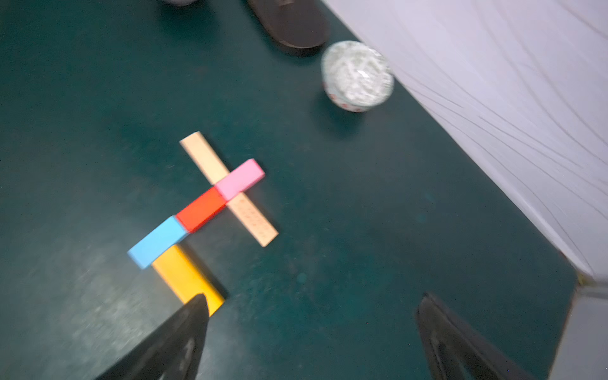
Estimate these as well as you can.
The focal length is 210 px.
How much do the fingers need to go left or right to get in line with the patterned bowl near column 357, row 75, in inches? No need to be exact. 3 inches to the right.
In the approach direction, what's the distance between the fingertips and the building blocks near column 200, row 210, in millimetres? Roughly 180 millimetres.
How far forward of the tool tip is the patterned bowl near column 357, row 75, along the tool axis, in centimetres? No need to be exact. Roughly 35 centimetres.
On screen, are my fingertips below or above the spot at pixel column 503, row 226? Below.
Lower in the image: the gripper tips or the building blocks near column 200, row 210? The gripper tips.
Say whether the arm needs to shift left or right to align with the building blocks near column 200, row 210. Left.
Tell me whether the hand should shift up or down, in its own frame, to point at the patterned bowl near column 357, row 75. Up.
